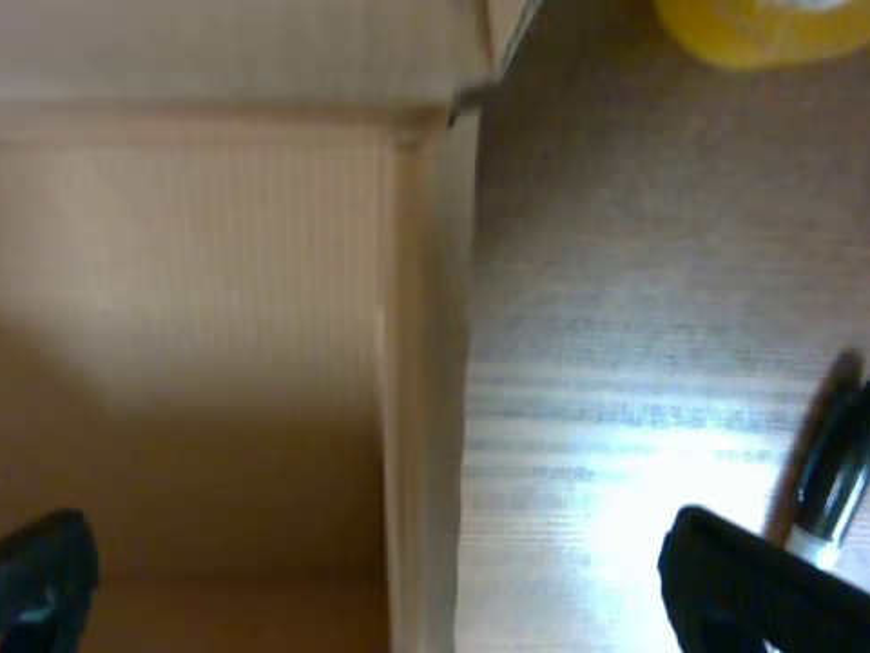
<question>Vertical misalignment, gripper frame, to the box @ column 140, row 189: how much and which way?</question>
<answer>3.8 cm up</answer>
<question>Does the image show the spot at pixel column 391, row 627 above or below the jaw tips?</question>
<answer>below</answer>
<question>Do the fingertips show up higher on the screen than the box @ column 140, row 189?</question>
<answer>no</answer>
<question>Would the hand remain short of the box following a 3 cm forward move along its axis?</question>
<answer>yes</answer>
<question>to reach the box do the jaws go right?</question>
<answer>no</answer>
